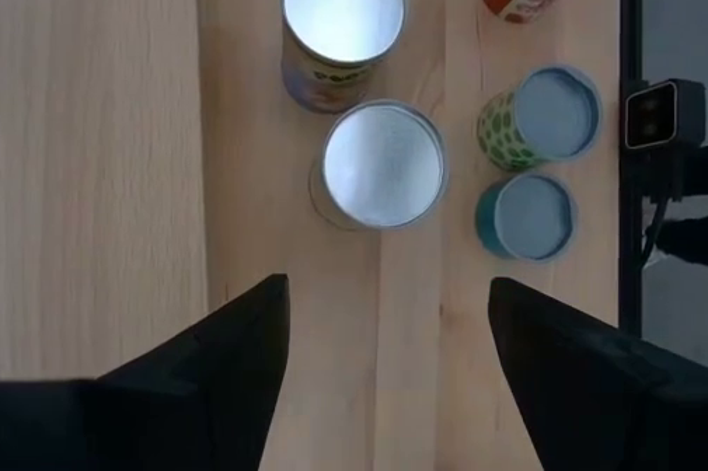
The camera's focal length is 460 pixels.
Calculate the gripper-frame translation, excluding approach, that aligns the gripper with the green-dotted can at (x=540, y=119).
Right 11.0 cm / up 1.7 cm.
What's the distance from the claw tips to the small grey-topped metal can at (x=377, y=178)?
13.3 cm.
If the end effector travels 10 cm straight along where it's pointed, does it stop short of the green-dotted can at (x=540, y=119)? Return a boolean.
True
